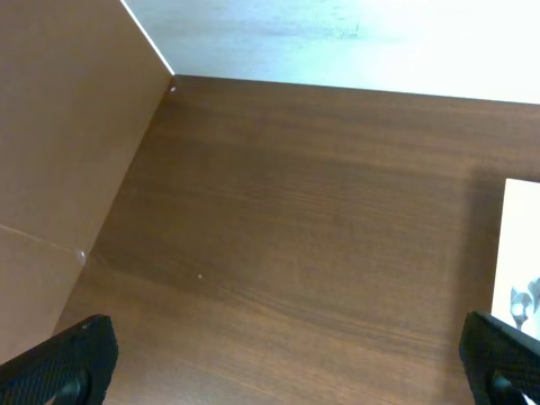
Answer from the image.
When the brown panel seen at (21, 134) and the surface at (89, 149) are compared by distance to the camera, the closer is the brown panel seen at (21, 134).
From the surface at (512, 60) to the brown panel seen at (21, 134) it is 0.720 metres.
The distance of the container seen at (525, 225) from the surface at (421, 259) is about 0.140 metres.
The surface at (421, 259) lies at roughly 0.512 metres from the camera.
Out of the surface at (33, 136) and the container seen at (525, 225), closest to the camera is the container seen at (525, 225).
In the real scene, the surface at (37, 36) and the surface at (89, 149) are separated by 0.187 metres, point to point.
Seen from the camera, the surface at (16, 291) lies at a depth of 0.592 metres.
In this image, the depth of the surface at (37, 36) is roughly 0.553 metres.
